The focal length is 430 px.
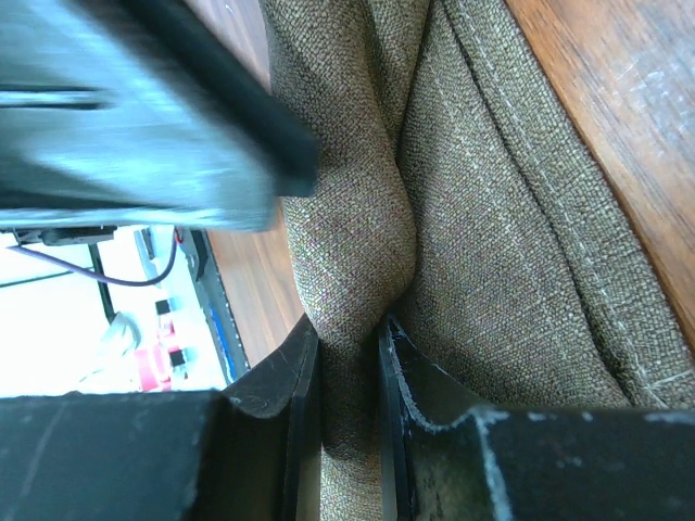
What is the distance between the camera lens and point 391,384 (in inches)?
3.74

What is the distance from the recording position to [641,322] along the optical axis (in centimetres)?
7.6

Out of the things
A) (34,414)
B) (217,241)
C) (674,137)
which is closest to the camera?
(34,414)

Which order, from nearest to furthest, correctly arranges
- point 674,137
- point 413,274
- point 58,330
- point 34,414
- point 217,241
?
point 34,414 → point 674,137 → point 413,274 → point 217,241 → point 58,330

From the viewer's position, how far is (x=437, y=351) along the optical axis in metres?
0.127

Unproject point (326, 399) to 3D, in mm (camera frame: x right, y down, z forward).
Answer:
(-8, 37, 119)

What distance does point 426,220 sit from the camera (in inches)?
4.71

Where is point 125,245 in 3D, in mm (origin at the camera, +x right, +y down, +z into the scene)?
(-1161, -108, 2133)

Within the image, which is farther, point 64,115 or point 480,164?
point 480,164

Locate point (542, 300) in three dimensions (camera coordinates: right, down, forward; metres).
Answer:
(0.040, 0.007, 0.093)

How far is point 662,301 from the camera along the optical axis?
7.2 centimetres

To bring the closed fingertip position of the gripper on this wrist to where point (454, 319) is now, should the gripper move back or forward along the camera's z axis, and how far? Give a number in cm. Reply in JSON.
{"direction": "back", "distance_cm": 3.2}

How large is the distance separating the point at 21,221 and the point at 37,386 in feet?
8.297

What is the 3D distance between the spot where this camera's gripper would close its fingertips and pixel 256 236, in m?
0.137

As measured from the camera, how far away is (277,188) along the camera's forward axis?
77mm

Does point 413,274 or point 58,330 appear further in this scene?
point 58,330

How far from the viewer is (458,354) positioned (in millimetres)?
119

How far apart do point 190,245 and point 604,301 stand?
431 mm

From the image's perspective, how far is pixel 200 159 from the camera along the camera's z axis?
2.93 inches

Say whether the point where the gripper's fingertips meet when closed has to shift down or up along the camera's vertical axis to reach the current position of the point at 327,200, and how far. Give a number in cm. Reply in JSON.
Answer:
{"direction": "up", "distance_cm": 3.4}

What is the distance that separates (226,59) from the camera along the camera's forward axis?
8.0cm

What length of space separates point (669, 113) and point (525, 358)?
58 millimetres

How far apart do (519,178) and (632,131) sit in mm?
24

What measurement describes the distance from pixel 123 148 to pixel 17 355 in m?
2.624

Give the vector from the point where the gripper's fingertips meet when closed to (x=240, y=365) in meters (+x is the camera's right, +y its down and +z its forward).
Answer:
(-0.106, 0.073, 0.247)

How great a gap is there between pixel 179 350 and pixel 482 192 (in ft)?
2.773

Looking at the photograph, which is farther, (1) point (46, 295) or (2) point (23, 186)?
(1) point (46, 295)
